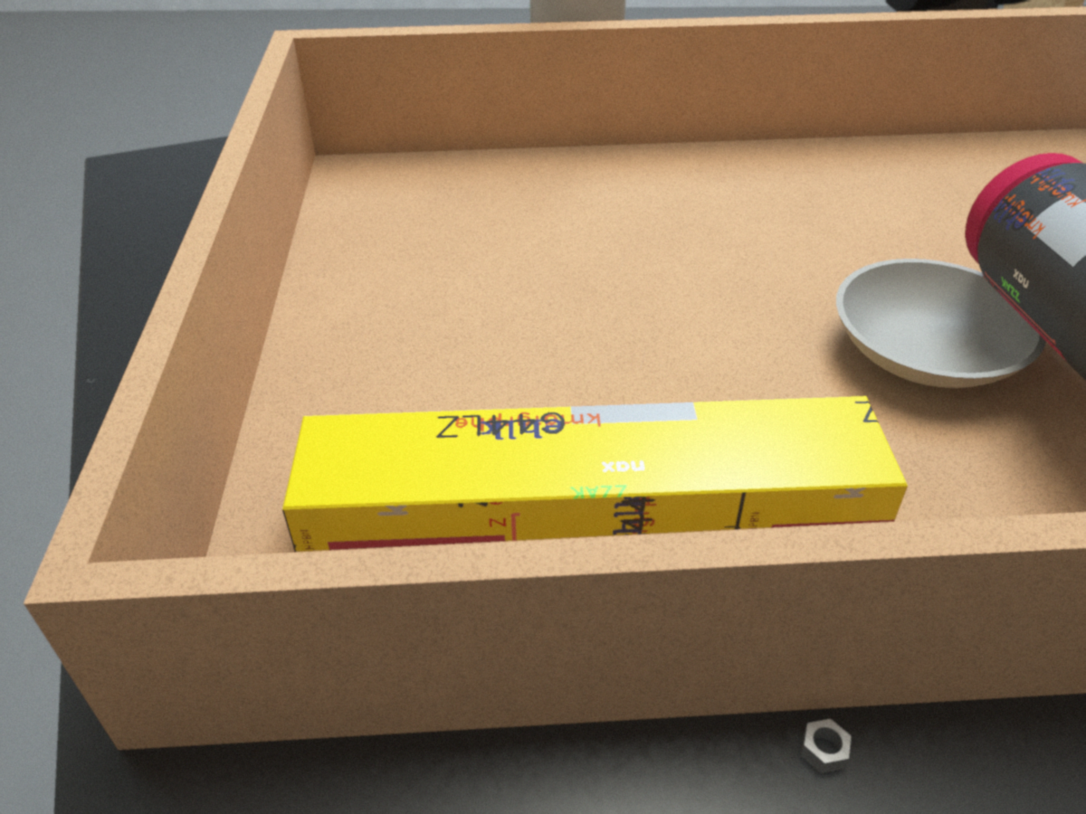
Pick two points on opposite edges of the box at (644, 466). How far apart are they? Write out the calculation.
Actual size ~ 20.7 cm
Edge pixels: (288, 484), (892, 454)
Apparent size = sqrt((892 - 288)**2 + (484 - 454)**2) = 605 px
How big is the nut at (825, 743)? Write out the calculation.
Actual size ~ 1.6 cm
Edge pixels: (822, 773), (829, 719)
Apparent size = sqrt((829 - 822)**2 + (773 - 719)**2) = 54 px
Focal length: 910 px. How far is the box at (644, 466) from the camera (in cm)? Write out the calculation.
Distance = focal length * actual size / apparent size = 910 * 20.7 / 605 = 31.1 cm
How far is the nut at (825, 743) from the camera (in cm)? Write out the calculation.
Distance = focal length * actual size / apparent size = 910 * 1.6 / 54 = 27.0 cm
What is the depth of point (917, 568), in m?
0.243
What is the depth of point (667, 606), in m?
0.248
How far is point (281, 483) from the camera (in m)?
0.360
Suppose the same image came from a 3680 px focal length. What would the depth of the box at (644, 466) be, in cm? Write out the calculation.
Distance = focal length * actual size / apparent size = 3680 * 20.7 / 605 = 125.9 cm
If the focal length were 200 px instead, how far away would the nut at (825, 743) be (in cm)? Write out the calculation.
Distance = focal length * actual size / apparent size = 200 * 1.6 / 54 = 5.9 cm
